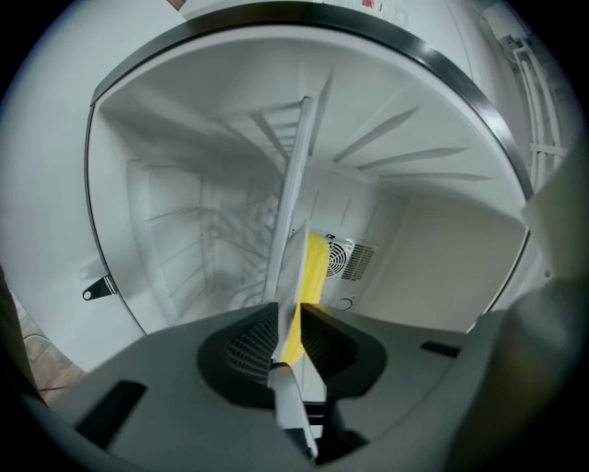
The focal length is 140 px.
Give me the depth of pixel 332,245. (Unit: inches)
10.3 in

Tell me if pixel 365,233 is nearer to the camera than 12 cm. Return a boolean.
false

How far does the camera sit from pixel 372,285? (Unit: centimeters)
29.2 cm

